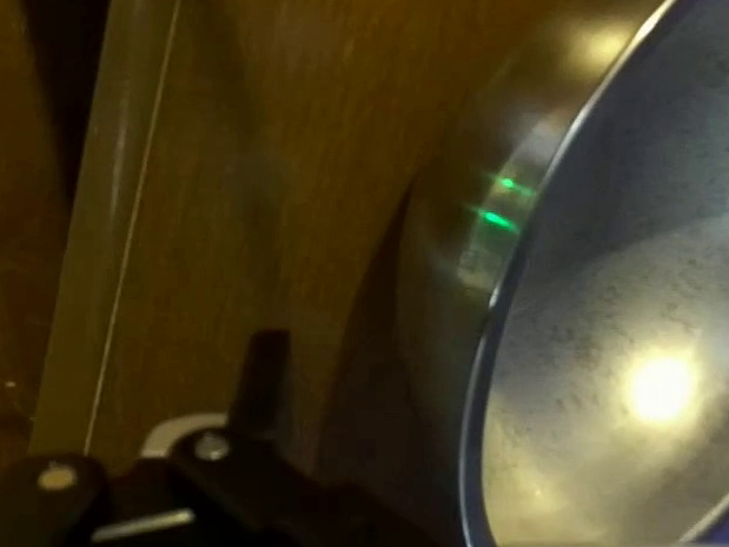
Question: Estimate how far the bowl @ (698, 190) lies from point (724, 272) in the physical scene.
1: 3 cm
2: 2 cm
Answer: 1: 3 cm

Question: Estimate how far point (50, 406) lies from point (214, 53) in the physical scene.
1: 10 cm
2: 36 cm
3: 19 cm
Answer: 1: 10 cm

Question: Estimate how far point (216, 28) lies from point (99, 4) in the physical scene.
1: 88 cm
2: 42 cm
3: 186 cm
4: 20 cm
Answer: 2: 42 cm

